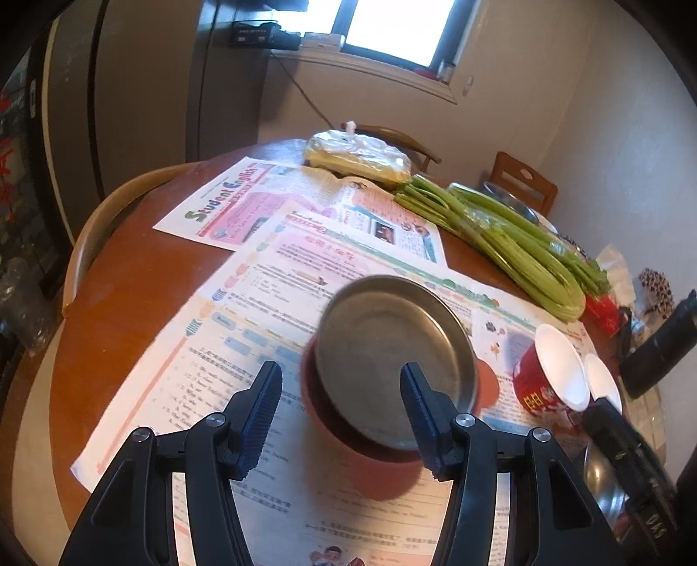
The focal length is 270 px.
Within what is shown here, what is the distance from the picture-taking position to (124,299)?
193mm

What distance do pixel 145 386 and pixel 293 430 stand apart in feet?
0.382

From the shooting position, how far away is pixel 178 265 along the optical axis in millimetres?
238

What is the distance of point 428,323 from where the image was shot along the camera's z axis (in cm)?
22.9

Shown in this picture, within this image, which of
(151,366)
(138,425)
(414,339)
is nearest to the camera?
(138,425)

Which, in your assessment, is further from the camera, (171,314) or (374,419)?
(171,314)

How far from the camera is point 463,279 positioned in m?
0.347

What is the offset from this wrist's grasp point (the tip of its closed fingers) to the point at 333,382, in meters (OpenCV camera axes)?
(-0.007, 0.020, 0.038)

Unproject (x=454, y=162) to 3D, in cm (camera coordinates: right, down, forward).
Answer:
(58.1, -71.7, 120.0)

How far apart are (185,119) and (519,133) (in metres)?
1.518

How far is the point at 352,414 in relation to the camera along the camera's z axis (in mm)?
157

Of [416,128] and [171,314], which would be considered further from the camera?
[416,128]

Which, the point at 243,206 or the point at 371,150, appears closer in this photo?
the point at 243,206

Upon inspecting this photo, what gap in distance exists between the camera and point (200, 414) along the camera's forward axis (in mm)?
156

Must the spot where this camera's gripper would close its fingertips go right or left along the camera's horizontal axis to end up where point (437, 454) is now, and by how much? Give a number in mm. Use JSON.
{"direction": "right", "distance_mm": 28}

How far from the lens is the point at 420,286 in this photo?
230mm

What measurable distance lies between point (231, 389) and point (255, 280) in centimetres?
11.1

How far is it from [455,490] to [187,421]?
0.563 feet

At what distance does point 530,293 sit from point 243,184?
49.8 centimetres

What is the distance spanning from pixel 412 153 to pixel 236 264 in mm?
1226

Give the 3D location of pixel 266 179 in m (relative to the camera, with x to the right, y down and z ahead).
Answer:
(-0.124, -0.191, 0.391)

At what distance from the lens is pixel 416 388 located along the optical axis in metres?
0.100

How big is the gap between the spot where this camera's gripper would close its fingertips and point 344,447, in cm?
5.4

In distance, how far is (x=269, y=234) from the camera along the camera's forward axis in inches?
11.68

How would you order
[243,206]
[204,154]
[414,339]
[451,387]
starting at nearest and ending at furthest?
[451,387] → [414,339] → [243,206] → [204,154]

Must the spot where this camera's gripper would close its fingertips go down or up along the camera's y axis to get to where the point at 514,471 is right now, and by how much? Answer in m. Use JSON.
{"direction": "down", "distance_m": 0.021}

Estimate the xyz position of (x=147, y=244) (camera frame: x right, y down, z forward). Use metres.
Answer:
(-0.225, -0.063, 0.245)
